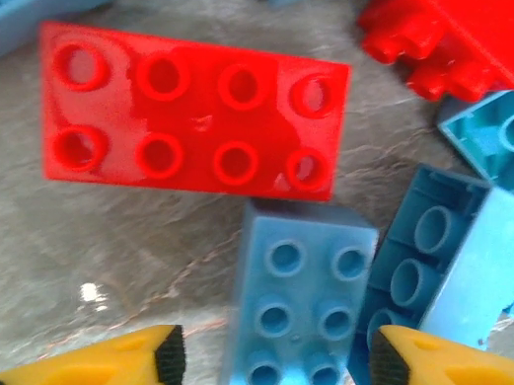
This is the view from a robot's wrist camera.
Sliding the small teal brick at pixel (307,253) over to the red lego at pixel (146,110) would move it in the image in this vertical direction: up.
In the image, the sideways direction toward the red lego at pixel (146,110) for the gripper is left.
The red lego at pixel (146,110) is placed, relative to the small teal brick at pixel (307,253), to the left in this shot.
